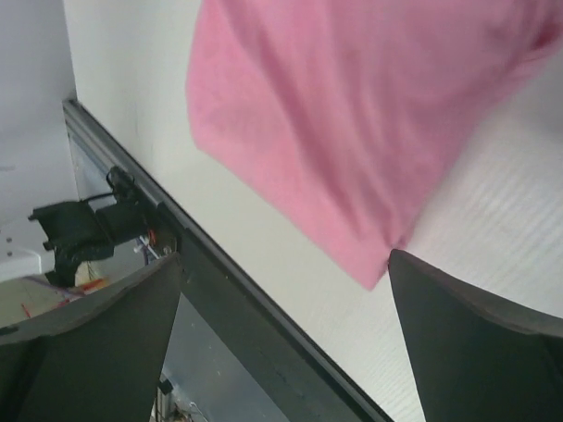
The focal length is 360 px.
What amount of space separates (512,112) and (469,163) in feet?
0.122

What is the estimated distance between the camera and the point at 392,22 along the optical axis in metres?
0.229

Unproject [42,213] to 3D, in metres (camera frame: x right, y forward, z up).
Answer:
(-0.314, 0.476, -0.003)

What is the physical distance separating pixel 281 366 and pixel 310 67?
354mm

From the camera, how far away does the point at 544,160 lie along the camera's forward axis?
0.199m

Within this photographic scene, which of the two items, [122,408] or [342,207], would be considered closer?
[122,408]

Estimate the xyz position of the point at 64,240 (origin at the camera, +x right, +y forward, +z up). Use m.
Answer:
(-0.282, 0.470, -0.038)

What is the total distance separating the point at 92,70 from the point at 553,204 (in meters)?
0.591

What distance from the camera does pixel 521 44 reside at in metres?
0.187

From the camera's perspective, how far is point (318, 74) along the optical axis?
0.907 ft

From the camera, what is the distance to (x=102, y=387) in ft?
0.283

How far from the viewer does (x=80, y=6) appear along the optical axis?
1.637 feet

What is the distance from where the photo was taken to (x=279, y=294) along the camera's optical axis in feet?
1.339

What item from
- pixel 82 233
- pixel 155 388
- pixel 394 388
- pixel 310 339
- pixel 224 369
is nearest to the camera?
pixel 155 388

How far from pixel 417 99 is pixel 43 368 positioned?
0.775ft

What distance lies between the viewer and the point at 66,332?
0.242ft

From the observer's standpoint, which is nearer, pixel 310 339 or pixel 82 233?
pixel 310 339

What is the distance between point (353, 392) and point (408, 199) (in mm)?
237

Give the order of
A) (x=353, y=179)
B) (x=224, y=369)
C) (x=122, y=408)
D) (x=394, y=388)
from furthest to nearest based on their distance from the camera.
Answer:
1. (x=224, y=369)
2. (x=394, y=388)
3. (x=353, y=179)
4. (x=122, y=408)

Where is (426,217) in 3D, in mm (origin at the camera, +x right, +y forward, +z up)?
(104, 258, -5)

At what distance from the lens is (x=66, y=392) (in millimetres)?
73

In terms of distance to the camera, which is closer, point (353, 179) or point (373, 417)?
point (353, 179)

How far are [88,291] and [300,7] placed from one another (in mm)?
856
